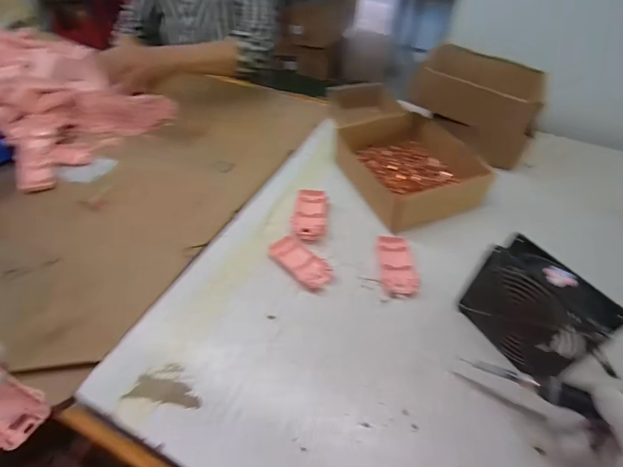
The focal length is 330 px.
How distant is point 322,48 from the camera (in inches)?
89.76

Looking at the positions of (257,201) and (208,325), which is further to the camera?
(257,201)

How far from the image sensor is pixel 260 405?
0.345 metres

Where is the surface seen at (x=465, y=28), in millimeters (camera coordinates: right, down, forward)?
(523, -698, 1137)

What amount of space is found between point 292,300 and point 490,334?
23.9 centimetres

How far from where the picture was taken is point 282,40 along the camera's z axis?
2307mm

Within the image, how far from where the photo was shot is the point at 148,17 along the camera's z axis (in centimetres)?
95.9

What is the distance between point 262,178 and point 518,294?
43.2 cm

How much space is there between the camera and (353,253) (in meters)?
0.492

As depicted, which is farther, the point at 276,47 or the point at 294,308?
the point at 276,47

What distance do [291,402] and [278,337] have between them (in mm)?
73

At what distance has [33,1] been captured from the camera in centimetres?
120.3

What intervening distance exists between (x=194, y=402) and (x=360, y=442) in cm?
17.2

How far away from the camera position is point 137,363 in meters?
0.368

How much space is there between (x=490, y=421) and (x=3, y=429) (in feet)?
1.540

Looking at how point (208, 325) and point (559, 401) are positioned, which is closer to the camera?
point (559, 401)

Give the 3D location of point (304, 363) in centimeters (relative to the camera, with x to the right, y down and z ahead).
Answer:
(-0.8, 14.4, 37.1)

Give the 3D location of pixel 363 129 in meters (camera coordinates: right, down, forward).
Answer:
(0.095, -0.191, 0.614)

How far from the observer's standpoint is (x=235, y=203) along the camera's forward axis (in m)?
0.567

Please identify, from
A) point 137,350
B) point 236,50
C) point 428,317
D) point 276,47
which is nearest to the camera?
point 137,350

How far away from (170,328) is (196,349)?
4.4 centimetres

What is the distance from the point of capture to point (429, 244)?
0.538 meters

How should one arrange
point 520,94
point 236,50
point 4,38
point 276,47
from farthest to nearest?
point 276,47
point 4,38
point 236,50
point 520,94
